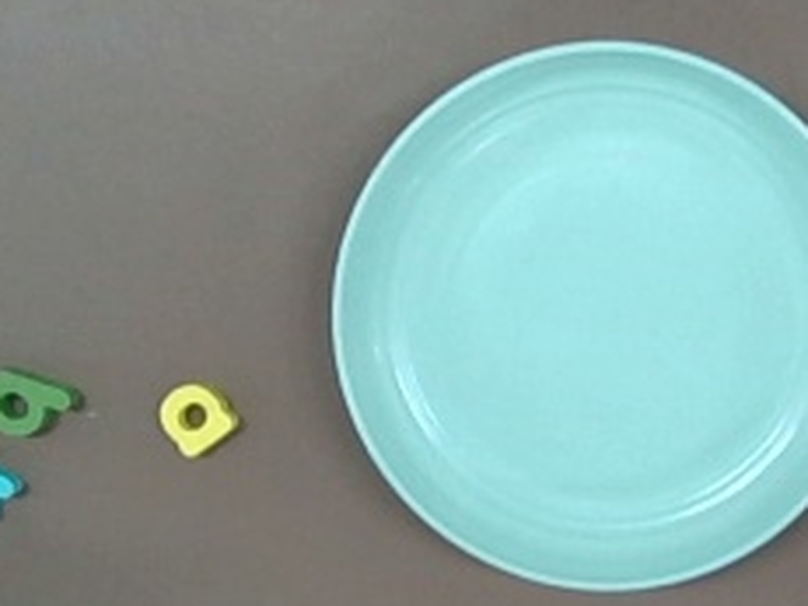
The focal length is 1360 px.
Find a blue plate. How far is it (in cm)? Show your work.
Pixel: (610, 306)
Edge pixels: (608, 43), (608, 590)
Size in pixels = 590 - 43 = 547 px
True size ≈ 19.9 cm
Depth = focal length × true size / size in pixels = 1360 × 19.9 / 547 = 49.5 cm
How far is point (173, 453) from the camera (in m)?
0.529
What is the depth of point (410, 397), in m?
0.510
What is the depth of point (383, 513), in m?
0.528
